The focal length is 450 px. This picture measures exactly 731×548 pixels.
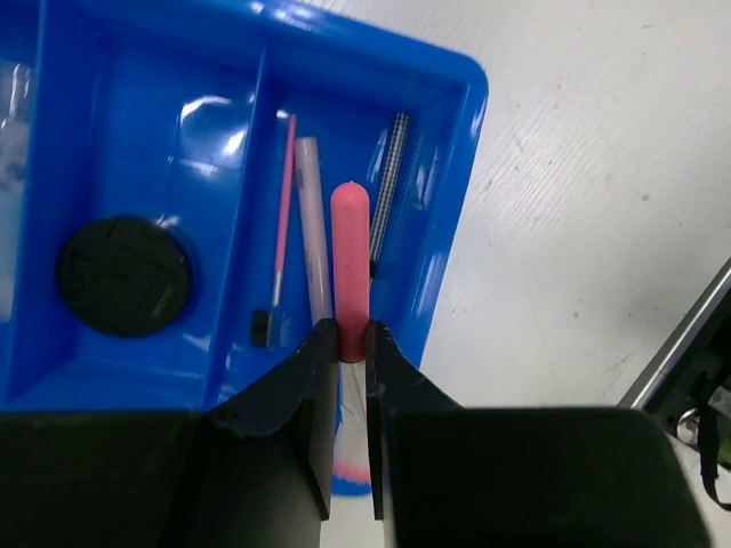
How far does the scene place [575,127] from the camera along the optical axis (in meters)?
0.271

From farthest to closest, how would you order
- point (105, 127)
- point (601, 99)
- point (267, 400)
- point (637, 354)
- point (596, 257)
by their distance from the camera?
point (637, 354) > point (596, 257) > point (601, 99) > point (105, 127) > point (267, 400)

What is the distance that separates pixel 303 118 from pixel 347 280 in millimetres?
144

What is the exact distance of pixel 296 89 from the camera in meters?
0.231

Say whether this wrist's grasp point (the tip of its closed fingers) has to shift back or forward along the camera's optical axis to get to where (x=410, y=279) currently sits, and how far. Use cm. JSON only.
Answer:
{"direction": "forward", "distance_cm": 4.5}

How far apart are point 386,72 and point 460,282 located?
14.1 cm

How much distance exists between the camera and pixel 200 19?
166 millimetres

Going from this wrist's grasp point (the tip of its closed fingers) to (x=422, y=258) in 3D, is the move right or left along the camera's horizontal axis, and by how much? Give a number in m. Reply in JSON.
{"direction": "right", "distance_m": 0.028}

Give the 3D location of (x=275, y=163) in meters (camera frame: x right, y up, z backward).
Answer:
(-0.050, 0.063, -0.241)

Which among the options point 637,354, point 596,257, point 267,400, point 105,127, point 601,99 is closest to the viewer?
point 267,400

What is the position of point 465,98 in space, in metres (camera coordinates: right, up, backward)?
(0.038, 0.071, -0.175)

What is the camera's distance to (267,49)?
183 millimetres

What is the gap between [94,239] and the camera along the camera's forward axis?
0.212 m

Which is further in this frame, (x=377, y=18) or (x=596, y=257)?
(x=596, y=257)

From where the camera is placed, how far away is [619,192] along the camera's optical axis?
285 millimetres

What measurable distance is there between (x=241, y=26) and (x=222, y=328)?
0.440ft

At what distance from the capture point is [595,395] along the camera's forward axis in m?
0.317

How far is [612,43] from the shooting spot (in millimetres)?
263

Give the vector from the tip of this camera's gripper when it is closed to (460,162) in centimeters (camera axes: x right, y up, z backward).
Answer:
(4.3, 6.4, -3.2)

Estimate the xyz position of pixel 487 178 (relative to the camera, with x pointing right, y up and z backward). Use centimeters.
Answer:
(7.1, 6.1, -26.9)

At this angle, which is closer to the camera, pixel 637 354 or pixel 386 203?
pixel 386 203

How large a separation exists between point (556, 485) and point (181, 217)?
243 millimetres

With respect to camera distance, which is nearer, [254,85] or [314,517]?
[314,517]

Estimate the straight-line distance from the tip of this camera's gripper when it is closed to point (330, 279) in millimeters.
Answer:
108

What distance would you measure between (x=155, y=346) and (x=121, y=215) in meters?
0.075

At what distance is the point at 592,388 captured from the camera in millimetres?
316

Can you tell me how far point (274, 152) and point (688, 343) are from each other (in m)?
0.309
